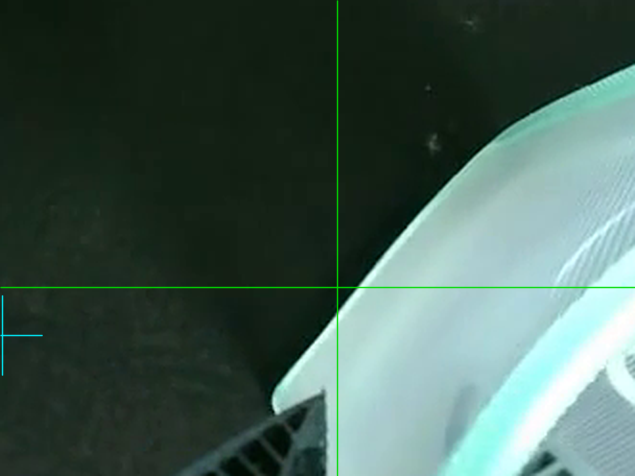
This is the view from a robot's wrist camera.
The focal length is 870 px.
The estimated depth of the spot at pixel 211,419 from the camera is 28.3 cm.
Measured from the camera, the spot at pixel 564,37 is 29.3 cm away.
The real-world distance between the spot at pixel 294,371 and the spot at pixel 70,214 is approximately 8.6 cm.
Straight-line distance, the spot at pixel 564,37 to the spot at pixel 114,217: 16.0 cm.
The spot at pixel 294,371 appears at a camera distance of 28.2 cm.
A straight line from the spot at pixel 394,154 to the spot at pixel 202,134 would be 6.2 cm long.
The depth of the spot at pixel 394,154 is 28.9 cm.
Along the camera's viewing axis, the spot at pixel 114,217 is 28.4 cm out.
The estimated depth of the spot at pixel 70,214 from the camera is 28.3 cm.
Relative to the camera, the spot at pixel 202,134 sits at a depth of 28.6 cm.
